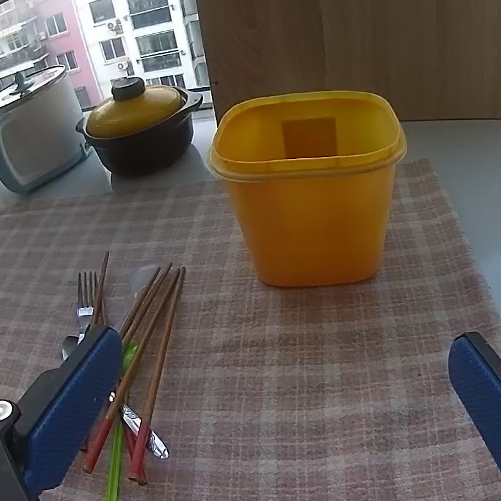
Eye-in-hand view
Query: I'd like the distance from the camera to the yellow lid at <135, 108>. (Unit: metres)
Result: 0.495 m
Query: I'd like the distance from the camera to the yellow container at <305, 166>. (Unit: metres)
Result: 0.256 m
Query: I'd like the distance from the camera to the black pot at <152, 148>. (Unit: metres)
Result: 0.507 m
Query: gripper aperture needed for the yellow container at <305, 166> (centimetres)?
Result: 11.9 cm
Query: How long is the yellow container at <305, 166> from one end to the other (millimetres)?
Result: 172 mm
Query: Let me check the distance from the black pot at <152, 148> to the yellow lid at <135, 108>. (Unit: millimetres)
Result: 61 mm
